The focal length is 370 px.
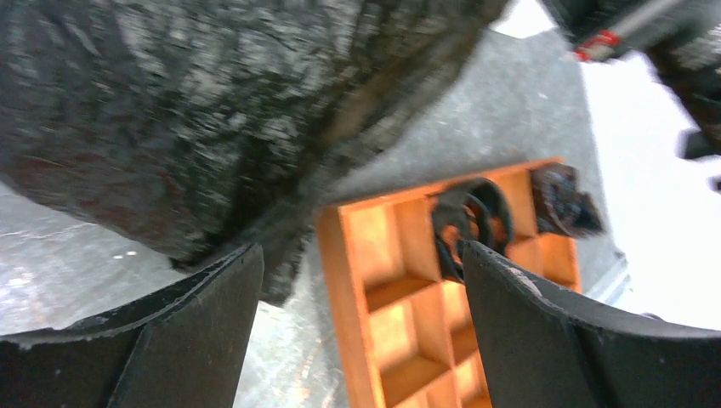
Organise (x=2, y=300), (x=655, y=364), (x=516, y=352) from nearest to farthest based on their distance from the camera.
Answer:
(x=655, y=364) → (x=516, y=352) → (x=2, y=300)

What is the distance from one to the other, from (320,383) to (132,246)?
187mm

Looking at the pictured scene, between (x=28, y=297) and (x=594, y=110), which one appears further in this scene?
(x=594, y=110)

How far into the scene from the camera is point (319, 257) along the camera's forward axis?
12.60 inches

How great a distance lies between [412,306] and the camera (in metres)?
0.366

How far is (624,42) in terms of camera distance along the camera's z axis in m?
0.199

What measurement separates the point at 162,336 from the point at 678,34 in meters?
0.270

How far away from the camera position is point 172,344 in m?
0.080

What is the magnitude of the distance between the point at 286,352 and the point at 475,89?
0.367 metres

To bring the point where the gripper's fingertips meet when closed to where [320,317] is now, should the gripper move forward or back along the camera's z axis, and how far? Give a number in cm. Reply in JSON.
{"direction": "forward", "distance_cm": 16.8}

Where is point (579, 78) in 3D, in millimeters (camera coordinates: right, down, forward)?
(366, -217, 625)

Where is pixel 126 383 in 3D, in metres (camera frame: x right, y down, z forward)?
(-0.043, 0.032, 0.065)

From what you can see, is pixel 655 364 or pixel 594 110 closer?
pixel 655 364

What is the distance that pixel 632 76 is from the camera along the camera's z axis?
1.974ft

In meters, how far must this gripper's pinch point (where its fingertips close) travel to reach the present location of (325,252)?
0.169

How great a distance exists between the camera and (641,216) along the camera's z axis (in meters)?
0.653

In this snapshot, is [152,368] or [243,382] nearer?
[152,368]

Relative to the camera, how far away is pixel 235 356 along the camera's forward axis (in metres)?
0.117

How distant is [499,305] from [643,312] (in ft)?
2.632

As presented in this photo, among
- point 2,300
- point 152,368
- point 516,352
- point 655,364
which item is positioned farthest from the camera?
point 2,300

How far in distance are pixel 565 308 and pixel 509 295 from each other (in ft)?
0.067

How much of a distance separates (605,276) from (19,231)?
30.39 inches

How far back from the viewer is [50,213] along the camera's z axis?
0.711 feet

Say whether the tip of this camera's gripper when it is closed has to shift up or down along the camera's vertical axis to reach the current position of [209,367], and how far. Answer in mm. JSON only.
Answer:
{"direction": "down", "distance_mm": 25}

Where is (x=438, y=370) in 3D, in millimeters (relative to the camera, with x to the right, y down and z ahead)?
(68, 155, 344)

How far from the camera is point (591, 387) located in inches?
2.56

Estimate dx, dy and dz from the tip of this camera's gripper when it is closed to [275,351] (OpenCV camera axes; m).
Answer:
(-0.071, 0.099, 0.144)
